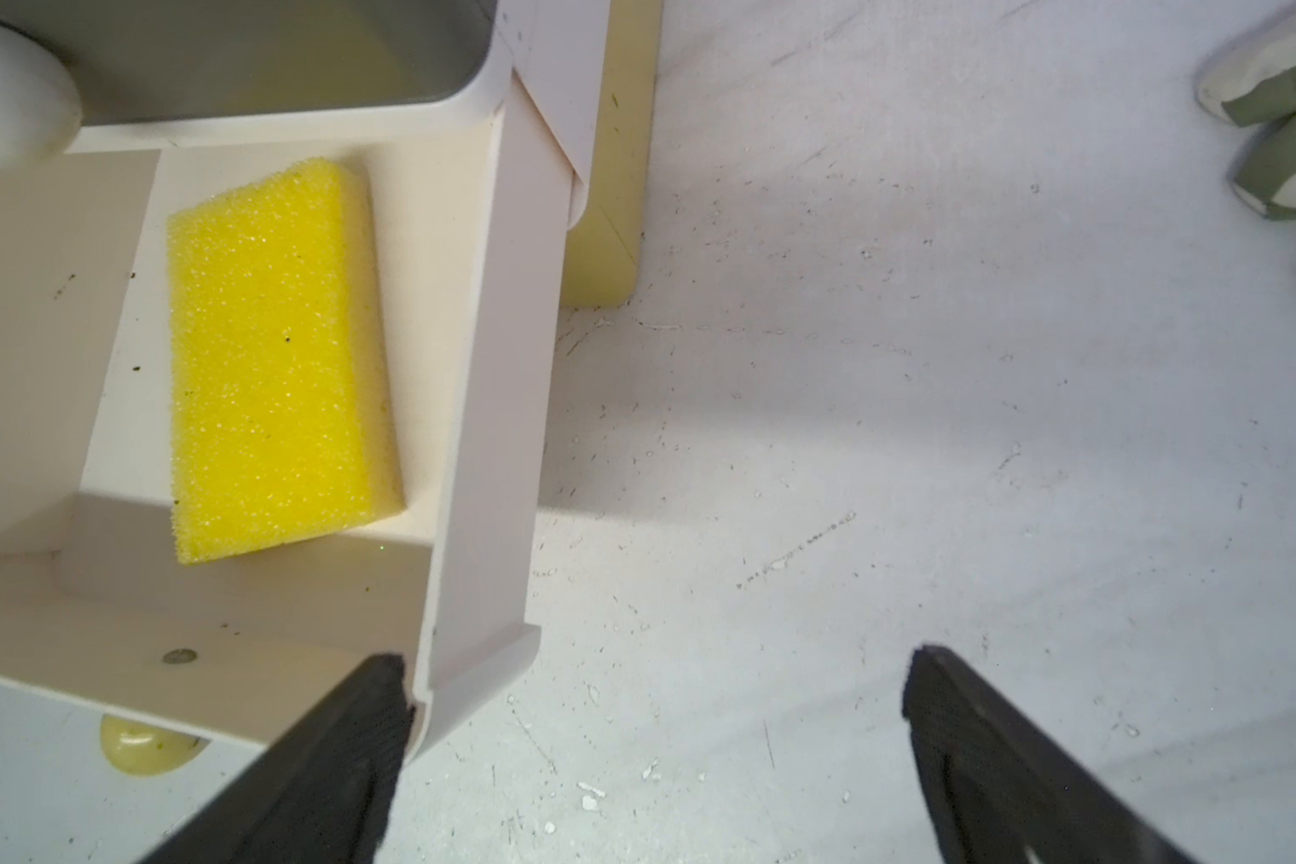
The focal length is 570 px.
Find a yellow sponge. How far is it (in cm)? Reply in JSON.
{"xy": [282, 421], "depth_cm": 18.2}
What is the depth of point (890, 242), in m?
0.253
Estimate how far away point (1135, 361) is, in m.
0.222
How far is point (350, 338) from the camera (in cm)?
18.5
